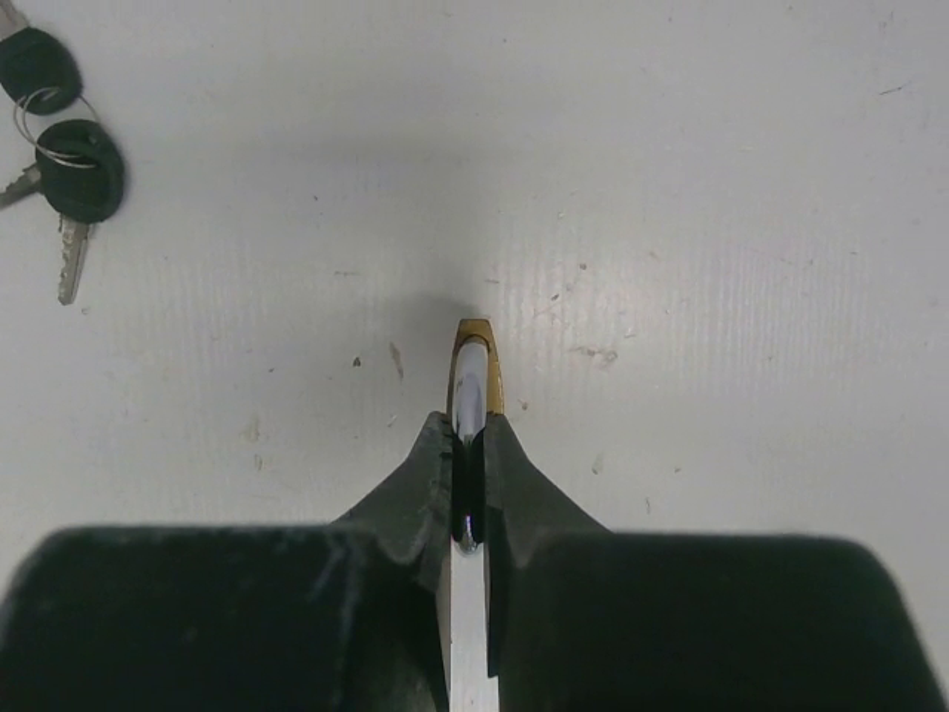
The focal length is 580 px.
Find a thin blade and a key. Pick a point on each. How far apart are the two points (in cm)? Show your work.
Thin blade: at (74, 230), depth ≈ 22.3 cm
Key: at (37, 63), depth ≈ 20.9 cm
Offset across the image ≈ 5.8 cm
Depth offset = 22.3 - 20.9 = 1.4 cm
Total distance = √(offset across the image² + depth offset²) = √(5.8² + 1.4²) = 6.0 cm
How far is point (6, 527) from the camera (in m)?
0.241
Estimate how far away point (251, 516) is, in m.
0.245
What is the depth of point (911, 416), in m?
0.255
